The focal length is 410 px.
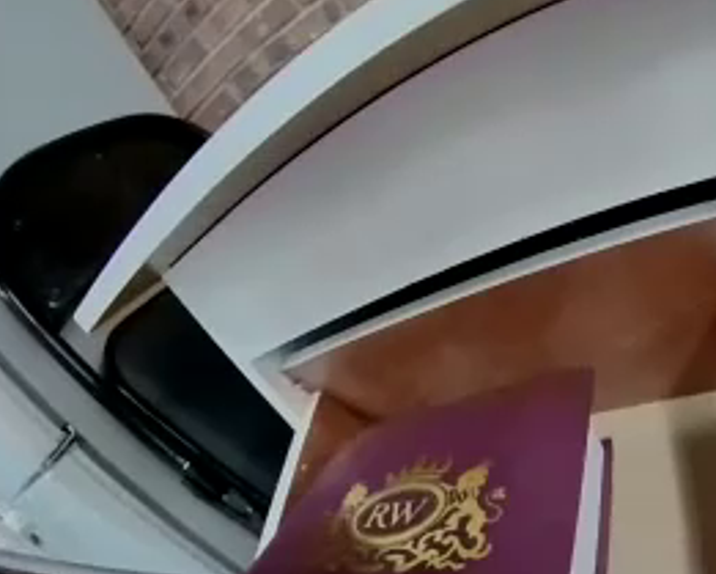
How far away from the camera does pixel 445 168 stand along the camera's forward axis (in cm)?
17.3

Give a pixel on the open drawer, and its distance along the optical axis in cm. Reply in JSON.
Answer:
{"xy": [692, 383], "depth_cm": 19.8}

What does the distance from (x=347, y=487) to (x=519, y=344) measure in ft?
0.448

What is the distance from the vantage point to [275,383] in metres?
0.289

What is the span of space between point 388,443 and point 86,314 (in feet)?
0.603

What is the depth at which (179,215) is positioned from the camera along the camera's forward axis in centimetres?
16.0

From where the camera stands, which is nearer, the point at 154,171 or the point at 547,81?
the point at 547,81

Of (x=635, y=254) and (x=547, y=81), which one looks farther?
(x=635, y=254)

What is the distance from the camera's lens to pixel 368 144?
0.180 meters

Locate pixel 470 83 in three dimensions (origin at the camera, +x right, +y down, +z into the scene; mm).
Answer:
(38, -76, 153)

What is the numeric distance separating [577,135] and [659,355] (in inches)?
5.33

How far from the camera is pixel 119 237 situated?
516 mm

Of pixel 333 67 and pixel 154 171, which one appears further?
pixel 154 171

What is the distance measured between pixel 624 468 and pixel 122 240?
1.881 feet

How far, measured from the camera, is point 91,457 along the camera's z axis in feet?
1.392

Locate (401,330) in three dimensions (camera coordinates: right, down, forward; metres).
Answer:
(0.025, 0.024, 0.238)

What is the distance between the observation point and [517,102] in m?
0.150

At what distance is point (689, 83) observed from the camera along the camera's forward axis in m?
0.120
